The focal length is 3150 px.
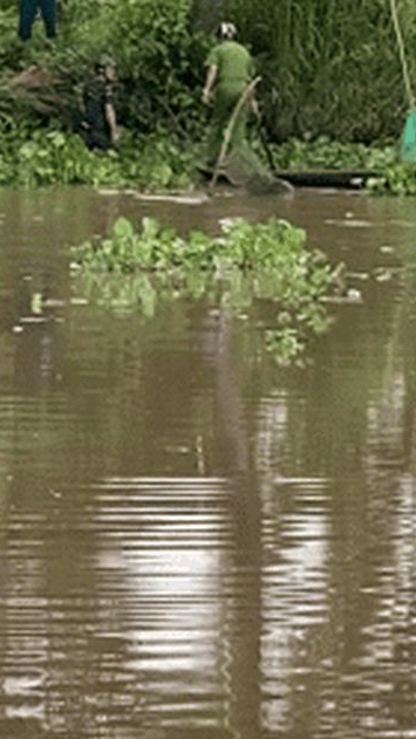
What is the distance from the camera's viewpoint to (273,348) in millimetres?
13868

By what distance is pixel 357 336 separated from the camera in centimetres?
1455

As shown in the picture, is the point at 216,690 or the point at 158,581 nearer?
the point at 216,690

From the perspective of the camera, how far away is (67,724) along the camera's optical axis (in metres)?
6.50

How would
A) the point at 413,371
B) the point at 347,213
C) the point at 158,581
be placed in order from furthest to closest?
the point at 347,213
the point at 413,371
the point at 158,581

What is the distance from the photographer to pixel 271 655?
725 cm

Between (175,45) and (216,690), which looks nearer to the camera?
(216,690)

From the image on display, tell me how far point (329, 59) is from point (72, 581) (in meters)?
23.0

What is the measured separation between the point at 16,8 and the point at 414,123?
9965mm

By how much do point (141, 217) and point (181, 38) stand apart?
842 cm

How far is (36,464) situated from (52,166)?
17.4m

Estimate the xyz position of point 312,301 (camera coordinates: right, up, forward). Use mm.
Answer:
(535, 349, 16202)

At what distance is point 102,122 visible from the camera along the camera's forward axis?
29.5 meters

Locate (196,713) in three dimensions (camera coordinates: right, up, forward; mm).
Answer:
(-25, -721, 6600)

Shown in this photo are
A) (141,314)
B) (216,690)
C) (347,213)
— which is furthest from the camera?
(347,213)

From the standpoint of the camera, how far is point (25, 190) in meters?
26.4

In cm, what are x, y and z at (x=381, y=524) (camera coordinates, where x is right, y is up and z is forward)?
(51, -45, 922)

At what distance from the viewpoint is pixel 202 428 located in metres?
11.3

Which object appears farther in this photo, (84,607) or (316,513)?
(316,513)

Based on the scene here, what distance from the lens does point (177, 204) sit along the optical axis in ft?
80.7

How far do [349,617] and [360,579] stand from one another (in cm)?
57

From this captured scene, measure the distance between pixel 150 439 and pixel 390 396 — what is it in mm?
1658

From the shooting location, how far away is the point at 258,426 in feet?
37.2
